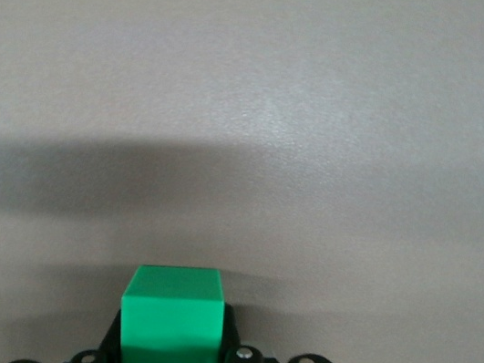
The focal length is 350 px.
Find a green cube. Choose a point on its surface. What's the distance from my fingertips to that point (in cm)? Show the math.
Where the fingertips would meet: pixel (174, 326), depth ~ 16.4 cm
Green cube: pixel (172, 340), depth ~ 12.0 cm
Forward = object depth - fingertip depth = 12.0 - 16.4 = -4.4 cm
Right of the fingertips ~ 0.2 cm
Down from the fingertips ~ -1.1 cm
Total distance = sqrt(forward**2 + right**2 + down**2) = sqrt((-4.4)**2 + 0.2**2 + (-1.1)**2) = 4.5 cm
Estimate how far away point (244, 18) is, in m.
0.139
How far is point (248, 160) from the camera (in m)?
0.146
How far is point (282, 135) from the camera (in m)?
0.145
